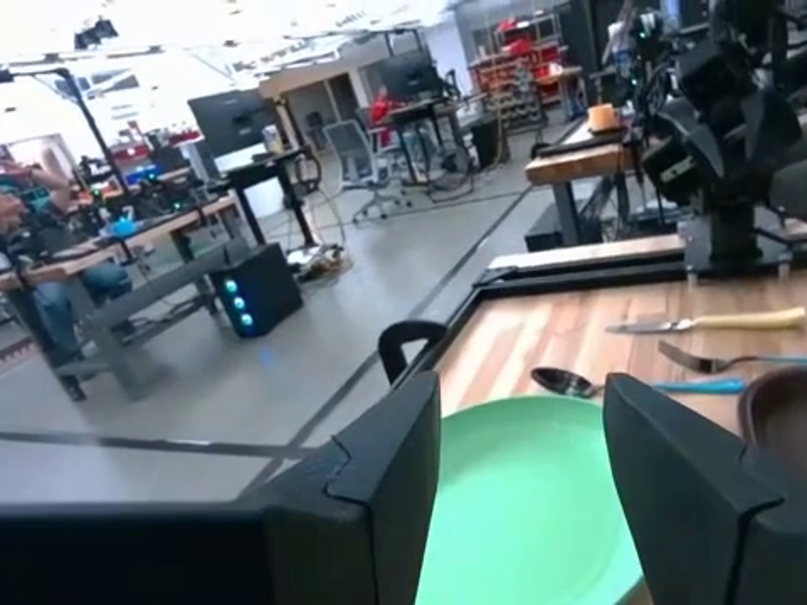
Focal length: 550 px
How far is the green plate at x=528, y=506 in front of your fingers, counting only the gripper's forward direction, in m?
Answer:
0.260 m
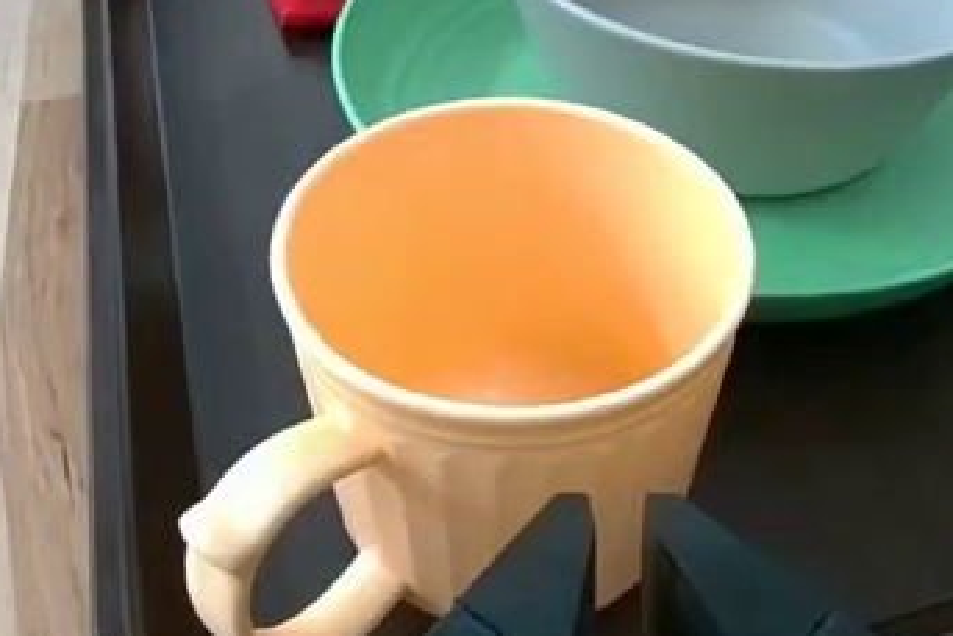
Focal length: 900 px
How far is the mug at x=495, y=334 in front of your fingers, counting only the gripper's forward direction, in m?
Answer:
0.121 m
